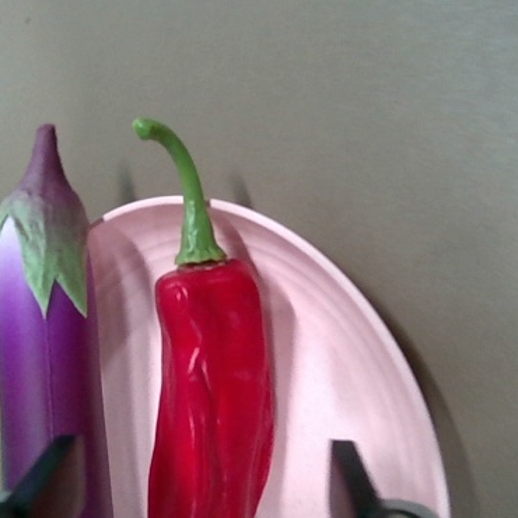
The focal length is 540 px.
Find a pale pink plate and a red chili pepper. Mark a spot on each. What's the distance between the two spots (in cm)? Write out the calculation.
Pale pink plate: pixel (346, 381), depth ≈ 17.7 cm
Red chili pepper: pixel (210, 409), depth ≈ 16.6 cm
Offset in the image plane ≈ 4.4 cm
Depth offset = 17.7 - 16.6 = 1.1 cm
Distance = √(offset in the image plane² + depth offset²) = √(4.4² + 1.1²) = 4.5 cm
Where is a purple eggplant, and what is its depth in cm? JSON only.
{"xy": [45, 353], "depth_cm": 18.5}
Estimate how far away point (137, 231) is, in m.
0.215
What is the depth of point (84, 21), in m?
0.257
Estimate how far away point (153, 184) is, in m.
0.234
